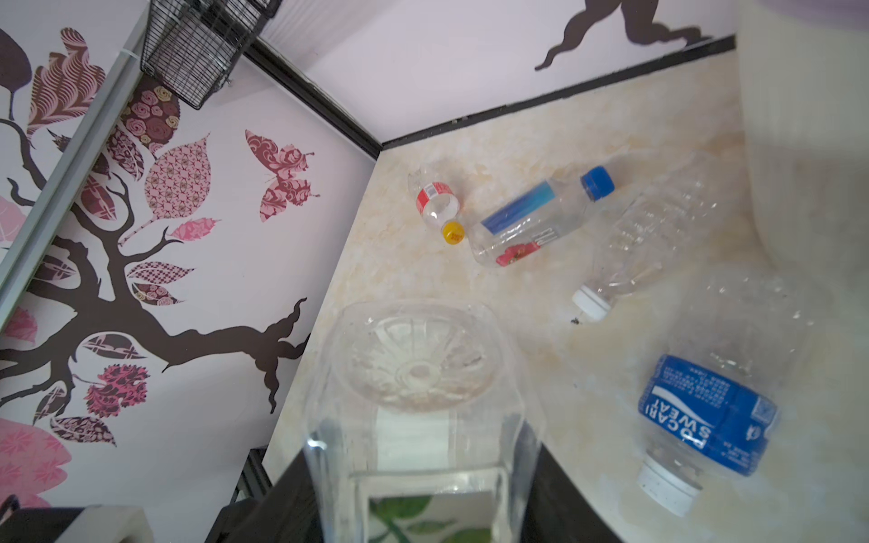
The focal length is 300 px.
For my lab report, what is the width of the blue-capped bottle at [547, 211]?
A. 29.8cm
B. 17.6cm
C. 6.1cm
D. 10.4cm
C
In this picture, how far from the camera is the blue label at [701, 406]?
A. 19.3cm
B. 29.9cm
A
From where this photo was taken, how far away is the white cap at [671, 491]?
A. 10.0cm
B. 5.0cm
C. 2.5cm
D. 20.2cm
D
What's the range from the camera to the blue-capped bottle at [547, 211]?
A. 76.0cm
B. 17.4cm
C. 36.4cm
C
